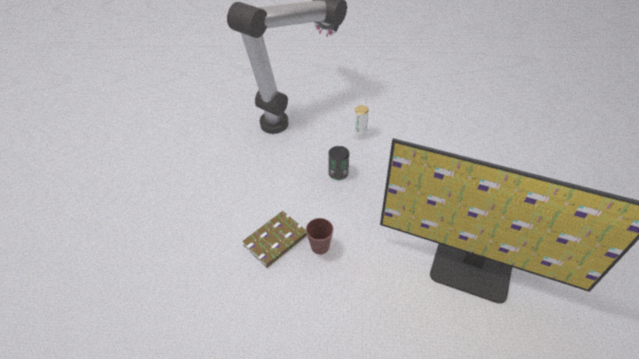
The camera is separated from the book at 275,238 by 4.6 feet.
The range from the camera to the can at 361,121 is 5.5 feet.
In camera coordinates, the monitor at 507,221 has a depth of 3.8 feet.
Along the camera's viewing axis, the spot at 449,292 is 4.3 feet out.
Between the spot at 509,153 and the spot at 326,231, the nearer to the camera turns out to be the spot at 326,231.
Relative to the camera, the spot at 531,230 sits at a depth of 3.7 feet.
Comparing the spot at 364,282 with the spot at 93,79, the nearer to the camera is the spot at 364,282.
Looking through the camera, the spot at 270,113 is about 5.6 feet away.
